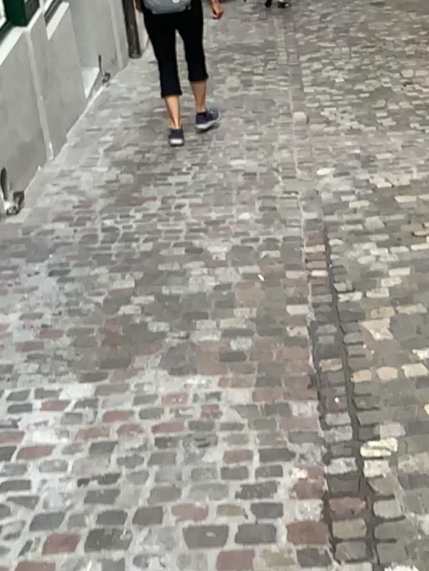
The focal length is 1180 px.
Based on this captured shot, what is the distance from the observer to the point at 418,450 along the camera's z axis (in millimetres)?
3155

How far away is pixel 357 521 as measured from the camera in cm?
284

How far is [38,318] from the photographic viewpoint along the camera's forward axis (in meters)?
4.32

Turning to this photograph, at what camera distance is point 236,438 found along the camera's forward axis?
331cm

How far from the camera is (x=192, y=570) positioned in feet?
8.81

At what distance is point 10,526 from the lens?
9.57ft
